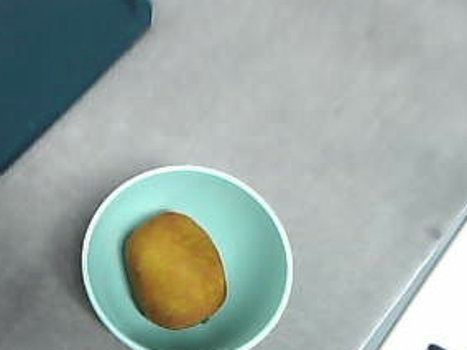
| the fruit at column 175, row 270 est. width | 55 mm. |
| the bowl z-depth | 462 mm. |
